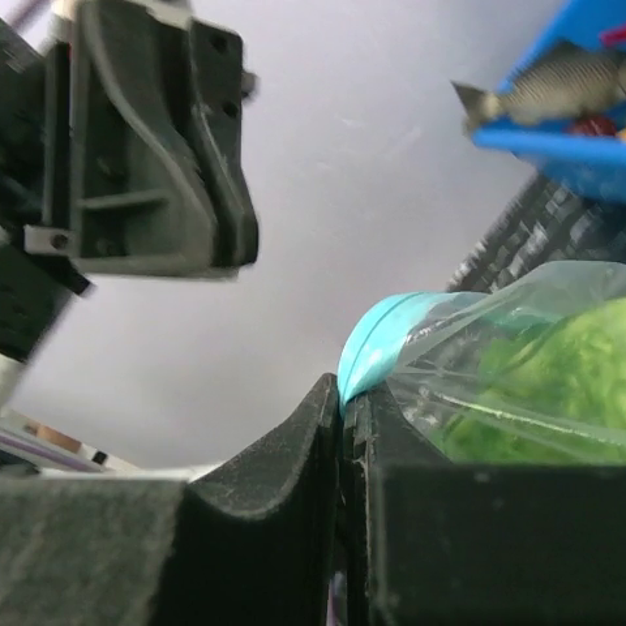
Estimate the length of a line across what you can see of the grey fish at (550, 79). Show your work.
Actual size ≈ 6.2 cm
Edges: (545, 53), (557, 117)
Size in the image = sqrt((557 - 545)^2 + (117 - 53)^2) = 65 px
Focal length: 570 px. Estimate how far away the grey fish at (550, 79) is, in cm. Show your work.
Distance = focal length * actual size / size in the image = 570 * 6.2 / 65 = 54.4 cm
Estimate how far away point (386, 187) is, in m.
0.69
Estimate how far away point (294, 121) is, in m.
0.64
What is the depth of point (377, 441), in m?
0.10
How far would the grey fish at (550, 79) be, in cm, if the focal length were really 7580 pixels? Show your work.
Distance = focal length * actual size / size in the image = 7580 * 6.2 / 65 = 723.0 cm
